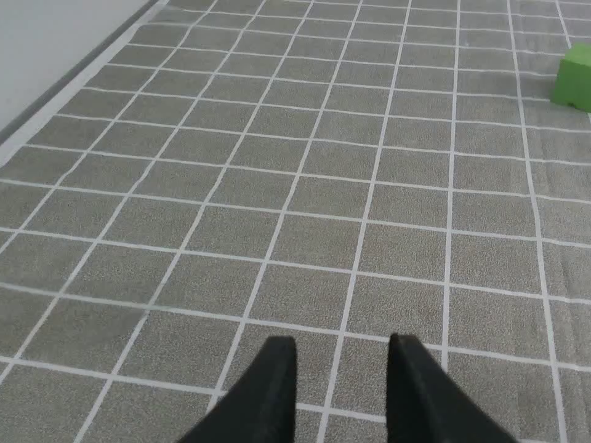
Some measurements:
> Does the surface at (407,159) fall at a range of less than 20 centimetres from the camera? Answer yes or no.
No.
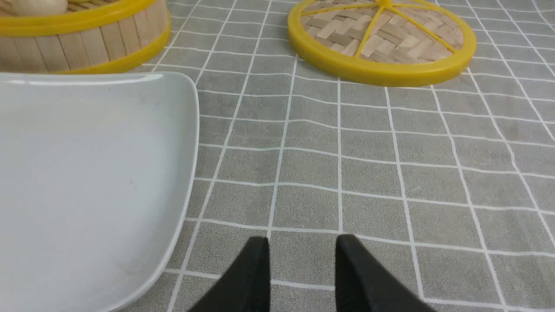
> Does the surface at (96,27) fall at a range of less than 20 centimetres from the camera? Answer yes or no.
No.
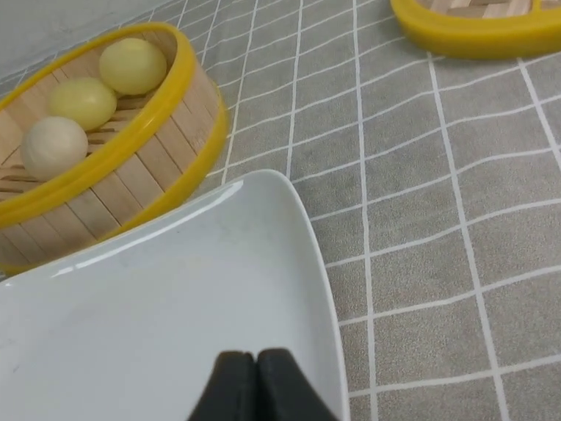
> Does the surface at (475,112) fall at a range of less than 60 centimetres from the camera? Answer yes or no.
Yes.
